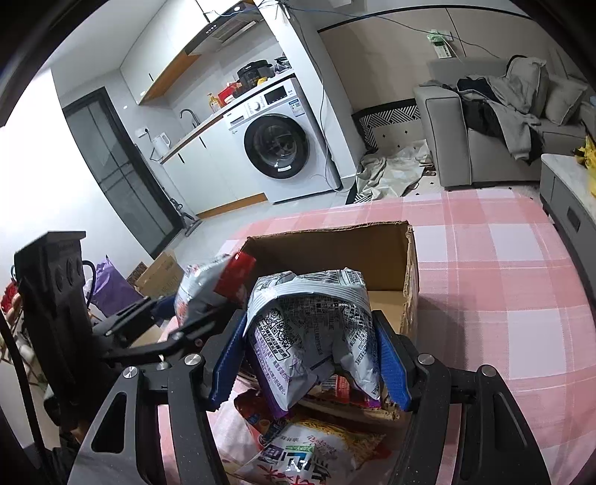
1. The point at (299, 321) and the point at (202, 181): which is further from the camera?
The point at (202, 181).
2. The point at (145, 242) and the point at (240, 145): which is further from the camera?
The point at (145, 242).
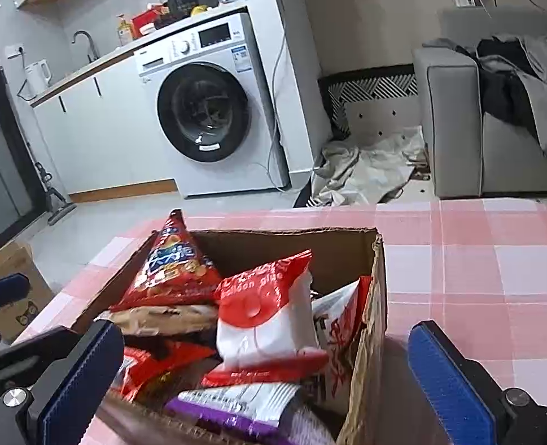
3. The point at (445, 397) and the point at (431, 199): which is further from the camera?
The point at (431, 199).
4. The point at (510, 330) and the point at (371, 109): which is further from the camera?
The point at (371, 109).
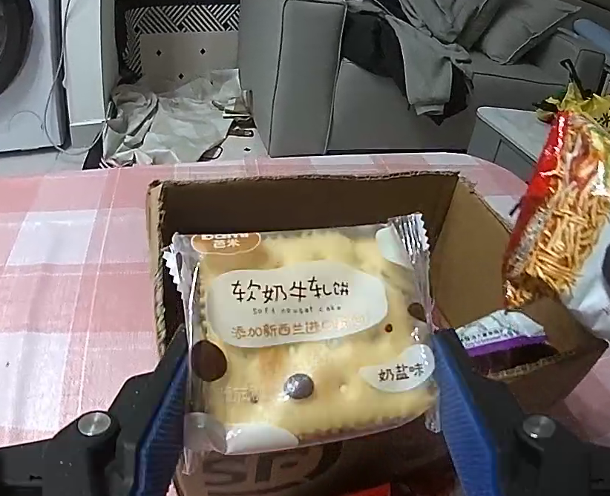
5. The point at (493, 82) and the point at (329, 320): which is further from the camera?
The point at (493, 82).
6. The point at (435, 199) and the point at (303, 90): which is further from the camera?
The point at (303, 90).
